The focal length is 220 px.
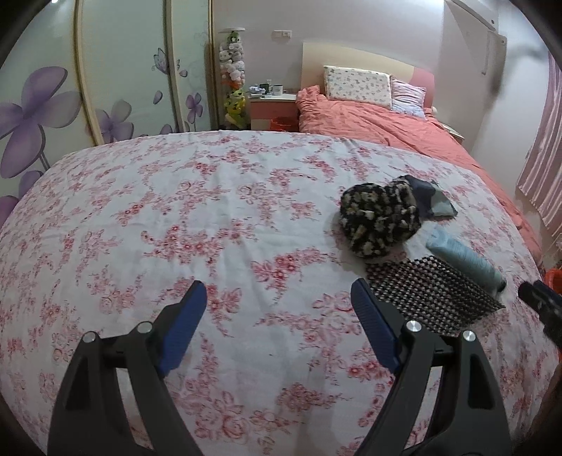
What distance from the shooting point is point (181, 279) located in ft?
0.520

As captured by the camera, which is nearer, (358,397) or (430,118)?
(358,397)

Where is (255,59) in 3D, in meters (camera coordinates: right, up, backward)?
(-0.240, 1.657, -1.608)

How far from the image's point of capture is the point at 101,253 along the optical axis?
16.8cm

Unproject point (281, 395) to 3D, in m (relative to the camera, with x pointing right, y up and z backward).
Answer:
(0.001, -0.102, -0.104)

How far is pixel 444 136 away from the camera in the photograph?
4.395 feet

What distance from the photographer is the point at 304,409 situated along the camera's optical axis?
97 millimetres

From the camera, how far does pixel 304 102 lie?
146.3 cm

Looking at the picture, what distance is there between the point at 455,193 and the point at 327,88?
69.44 inches

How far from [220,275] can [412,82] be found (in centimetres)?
254.6

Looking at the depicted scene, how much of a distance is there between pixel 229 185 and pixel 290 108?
1.763 m

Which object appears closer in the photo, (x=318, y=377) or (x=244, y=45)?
(x=318, y=377)

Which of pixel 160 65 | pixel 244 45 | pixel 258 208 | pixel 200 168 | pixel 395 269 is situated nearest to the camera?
pixel 395 269

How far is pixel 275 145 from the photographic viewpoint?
0.327 m

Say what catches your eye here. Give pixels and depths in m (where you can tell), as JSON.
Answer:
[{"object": "salmon duvet", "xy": [379, 123], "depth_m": 1.280}, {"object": "tube", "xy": [464, 260]}, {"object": "mesh mat", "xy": [432, 295]}, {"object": "flowered cloth", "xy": [379, 219], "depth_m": 0.163}]

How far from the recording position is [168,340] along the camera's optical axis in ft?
0.222

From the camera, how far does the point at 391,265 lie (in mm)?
174

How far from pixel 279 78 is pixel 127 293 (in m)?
2.239
